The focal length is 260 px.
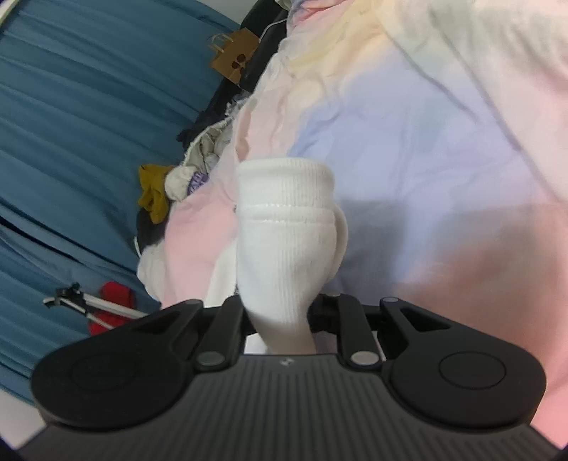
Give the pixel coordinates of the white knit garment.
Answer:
(288, 227)

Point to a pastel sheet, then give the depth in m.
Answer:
[408, 142], 0.216 m

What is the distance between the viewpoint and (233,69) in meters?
1.32

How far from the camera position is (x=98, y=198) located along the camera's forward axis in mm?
1242

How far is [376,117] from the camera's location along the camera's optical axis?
0.25 meters

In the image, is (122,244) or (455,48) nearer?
(455,48)

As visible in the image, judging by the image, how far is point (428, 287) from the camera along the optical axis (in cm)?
16.2

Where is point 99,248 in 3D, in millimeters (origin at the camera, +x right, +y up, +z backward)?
(-1120, -149, -1259)

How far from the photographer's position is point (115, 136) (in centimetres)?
125.4

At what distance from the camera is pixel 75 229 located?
3.838 ft

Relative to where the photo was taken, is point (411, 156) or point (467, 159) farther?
point (411, 156)

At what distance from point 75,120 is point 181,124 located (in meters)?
0.70

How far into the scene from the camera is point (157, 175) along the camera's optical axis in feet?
3.64

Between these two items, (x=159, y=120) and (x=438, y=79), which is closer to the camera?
(x=438, y=79)

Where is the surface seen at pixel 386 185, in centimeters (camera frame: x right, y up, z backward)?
(8.6, 3.3, -22.3)

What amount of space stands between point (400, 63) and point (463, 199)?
18.0 cm

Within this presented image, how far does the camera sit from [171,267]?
1.569 feet

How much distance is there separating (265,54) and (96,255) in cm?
140.3

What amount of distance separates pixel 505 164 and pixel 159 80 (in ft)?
5.72
